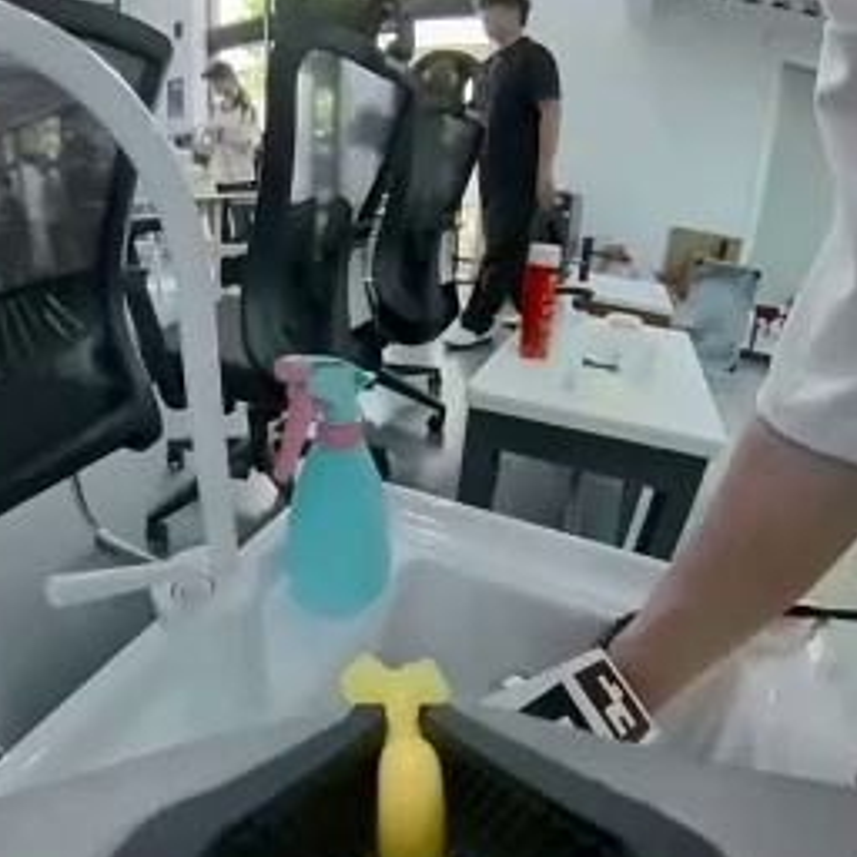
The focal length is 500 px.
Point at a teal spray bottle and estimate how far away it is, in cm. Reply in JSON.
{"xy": [339, 513], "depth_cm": 34.7}
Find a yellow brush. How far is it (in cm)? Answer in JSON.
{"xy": [406, 781], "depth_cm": 9.2}
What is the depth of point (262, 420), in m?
1.179
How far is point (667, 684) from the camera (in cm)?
29.5
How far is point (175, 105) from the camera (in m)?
4.477
